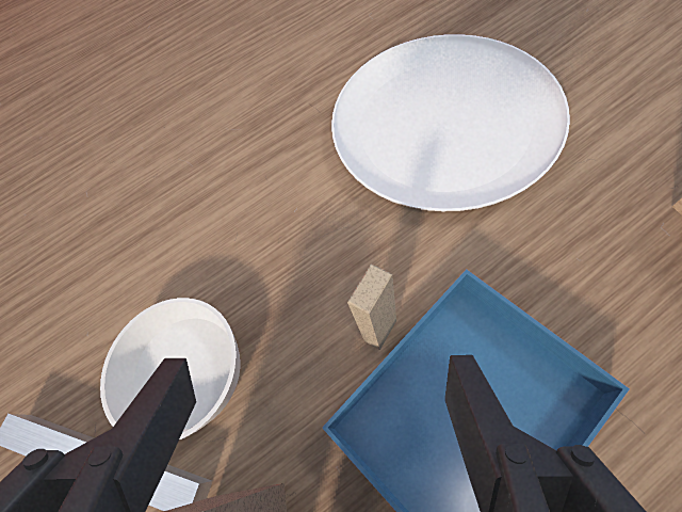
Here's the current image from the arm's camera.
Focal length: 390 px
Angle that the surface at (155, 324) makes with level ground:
74°
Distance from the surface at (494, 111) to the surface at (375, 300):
10 inches
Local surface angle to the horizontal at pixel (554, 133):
25°
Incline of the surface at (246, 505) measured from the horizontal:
90°
